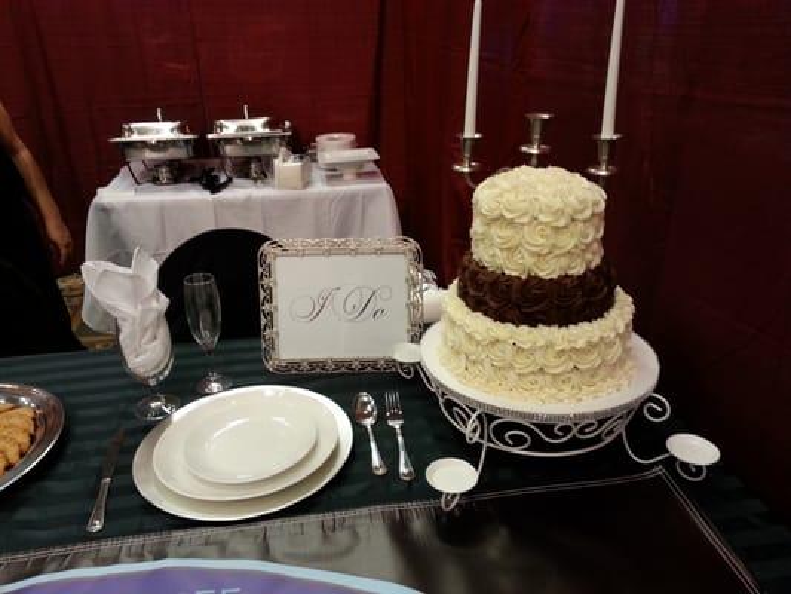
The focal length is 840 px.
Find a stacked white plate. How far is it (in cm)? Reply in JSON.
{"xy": [242, 453], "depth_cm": 129.1}
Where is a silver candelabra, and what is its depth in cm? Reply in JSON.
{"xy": [540, 150], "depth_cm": 135.0}
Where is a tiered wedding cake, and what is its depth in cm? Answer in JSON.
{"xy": [537, 294], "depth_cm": 122.3}
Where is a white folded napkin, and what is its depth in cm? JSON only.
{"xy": [129, 309], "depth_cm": 138.7}
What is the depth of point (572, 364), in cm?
122.8
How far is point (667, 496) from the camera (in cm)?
119.9
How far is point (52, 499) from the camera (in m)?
1.222
